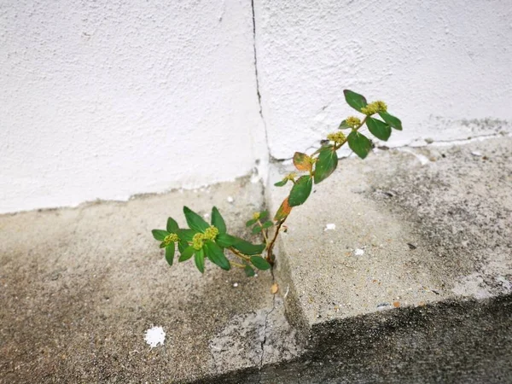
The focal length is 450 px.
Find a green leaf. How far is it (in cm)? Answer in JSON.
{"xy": [325, 164], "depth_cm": 28.4}
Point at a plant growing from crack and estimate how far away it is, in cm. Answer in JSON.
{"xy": [299, 194], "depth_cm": 29.1}
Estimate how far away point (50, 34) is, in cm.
36.7
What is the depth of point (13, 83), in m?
0.388
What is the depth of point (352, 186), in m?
0.405
